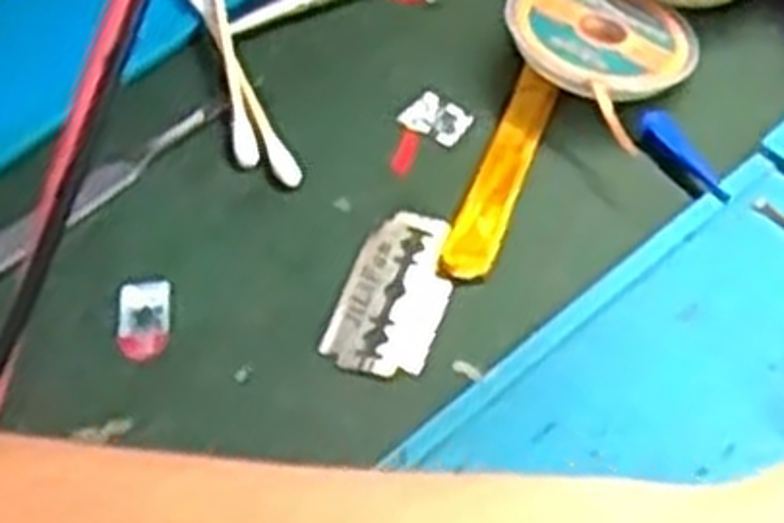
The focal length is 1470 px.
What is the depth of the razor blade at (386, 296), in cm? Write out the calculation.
Edge pixels: (426, 215), (363, 376)
Real span: about 3.7 cm
Apparent span = sqrt((426 - 363)^2 + (376 - 215)^2) = 173 px
Distance = focal length * real span / apparent span = 1470 * 3.7 / 173 = 31.4 cm
